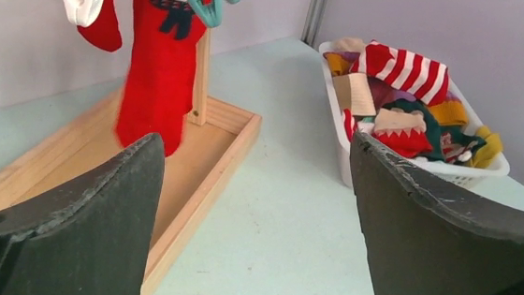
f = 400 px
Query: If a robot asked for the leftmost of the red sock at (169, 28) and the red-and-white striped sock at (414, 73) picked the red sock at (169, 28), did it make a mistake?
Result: no
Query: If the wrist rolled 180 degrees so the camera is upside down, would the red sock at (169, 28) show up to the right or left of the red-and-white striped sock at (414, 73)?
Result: right
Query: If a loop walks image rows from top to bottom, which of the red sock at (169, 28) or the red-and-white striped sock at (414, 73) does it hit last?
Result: the red-and-white striped sock
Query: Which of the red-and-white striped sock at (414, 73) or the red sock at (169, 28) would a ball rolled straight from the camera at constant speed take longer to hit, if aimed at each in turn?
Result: the red-and-white striped sock
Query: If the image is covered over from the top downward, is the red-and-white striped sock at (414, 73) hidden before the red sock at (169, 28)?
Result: no
